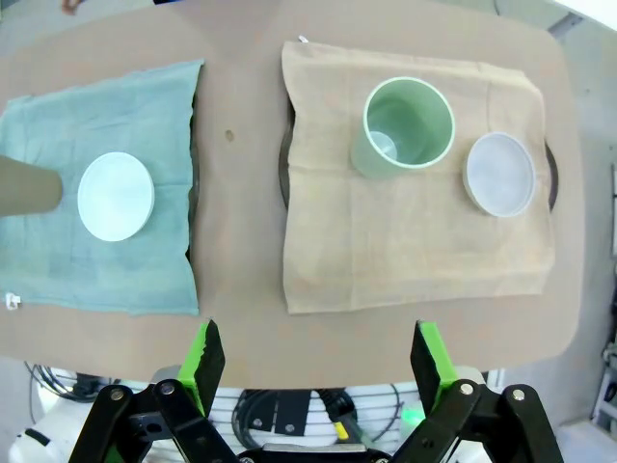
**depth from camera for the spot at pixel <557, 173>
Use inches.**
18.8 inches, roughly.

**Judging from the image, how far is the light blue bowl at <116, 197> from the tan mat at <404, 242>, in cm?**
38.3 centimeters or so.

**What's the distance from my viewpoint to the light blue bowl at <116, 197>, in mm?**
About 396 millimeters from the camera.

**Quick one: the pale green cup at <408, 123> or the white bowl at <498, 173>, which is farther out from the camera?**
I'd go with the white bowl.

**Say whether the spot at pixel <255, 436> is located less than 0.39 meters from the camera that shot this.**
no

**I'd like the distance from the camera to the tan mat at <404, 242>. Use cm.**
Around 46.0 centimeters.

